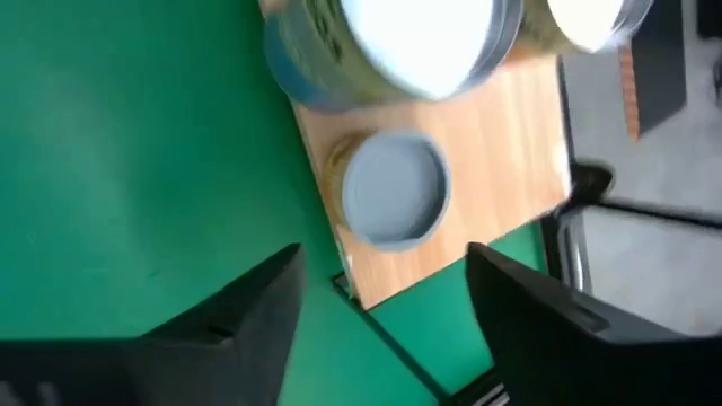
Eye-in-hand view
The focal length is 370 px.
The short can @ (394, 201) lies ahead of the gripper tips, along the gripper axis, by 0.09 m.
